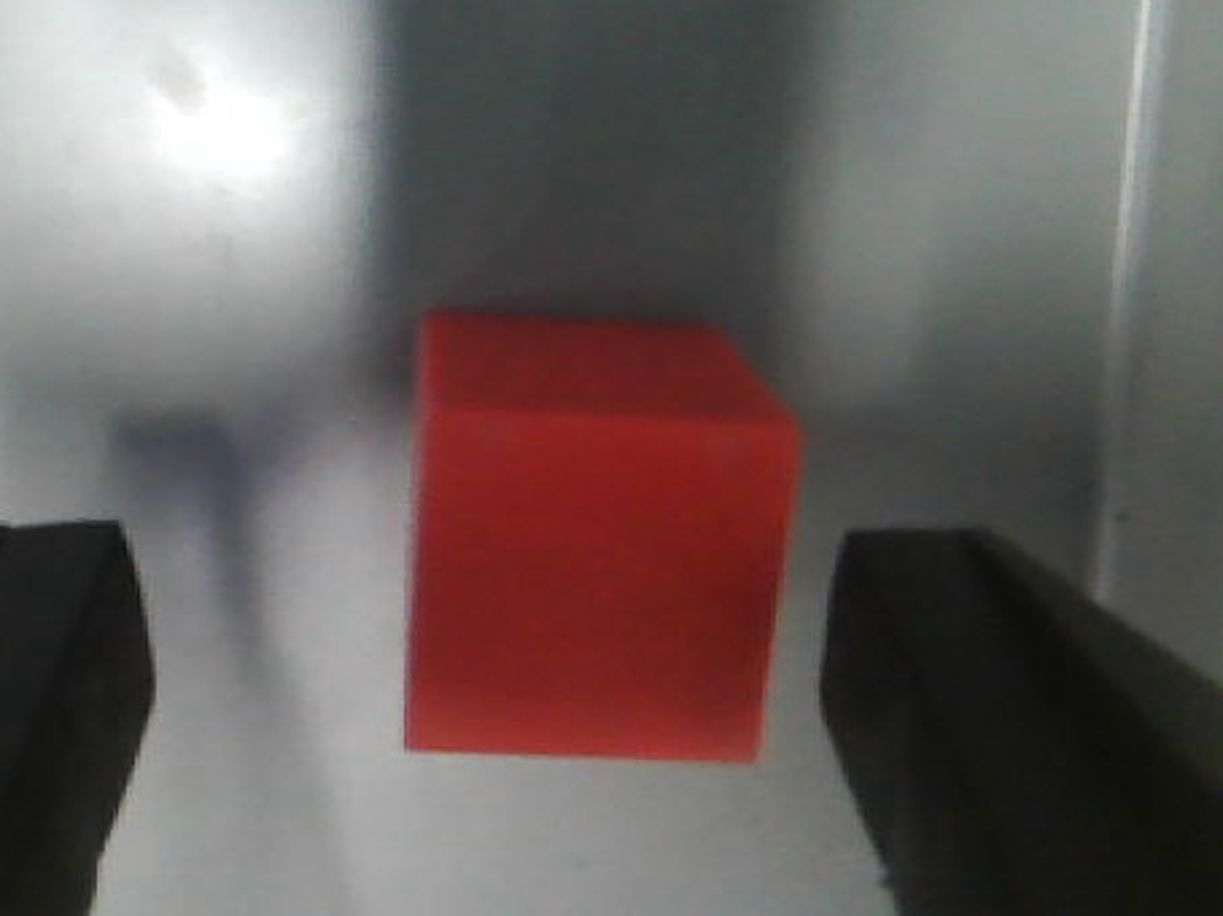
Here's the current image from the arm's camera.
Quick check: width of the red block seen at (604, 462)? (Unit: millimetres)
~34 mm

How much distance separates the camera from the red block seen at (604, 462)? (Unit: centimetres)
~12.1 cm

